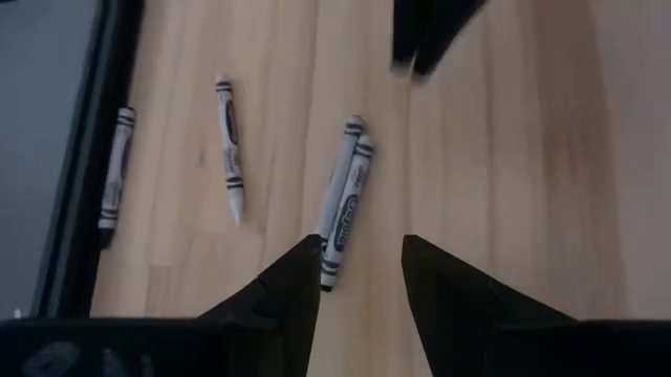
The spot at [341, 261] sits 168 mm from the camera.
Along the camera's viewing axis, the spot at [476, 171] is 161 mm out.
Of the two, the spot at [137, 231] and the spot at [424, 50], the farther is the spot at [137, 231].
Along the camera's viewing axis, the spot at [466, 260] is 155 mm out.
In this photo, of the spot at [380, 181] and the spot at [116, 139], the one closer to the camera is the spot at [380, 181].
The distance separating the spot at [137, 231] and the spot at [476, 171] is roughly 193 mm.
